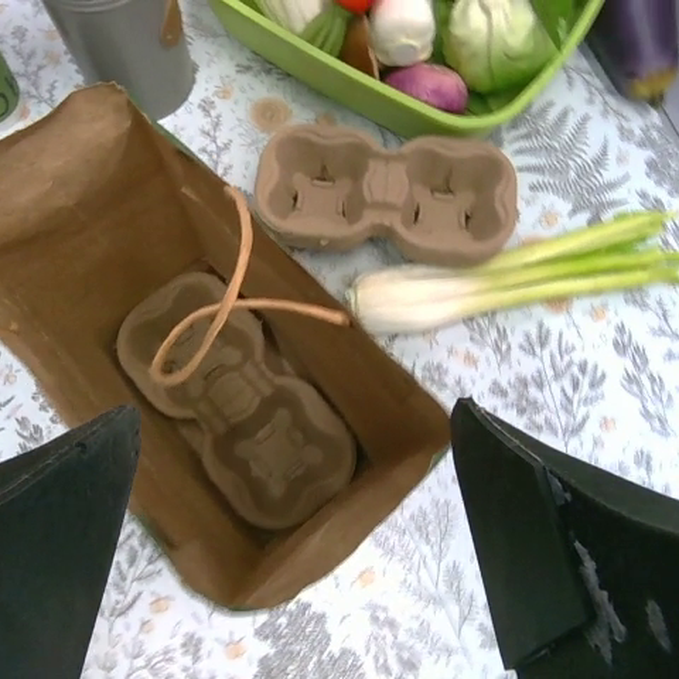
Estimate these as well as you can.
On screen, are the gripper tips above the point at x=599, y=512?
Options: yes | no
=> yes
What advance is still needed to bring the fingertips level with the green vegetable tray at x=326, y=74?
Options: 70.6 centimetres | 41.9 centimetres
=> 41.9 centimetres
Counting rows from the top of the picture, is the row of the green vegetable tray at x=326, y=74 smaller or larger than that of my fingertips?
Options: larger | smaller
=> smaller
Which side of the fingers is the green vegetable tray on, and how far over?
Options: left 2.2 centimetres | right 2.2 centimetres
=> right 2.2 centimetres
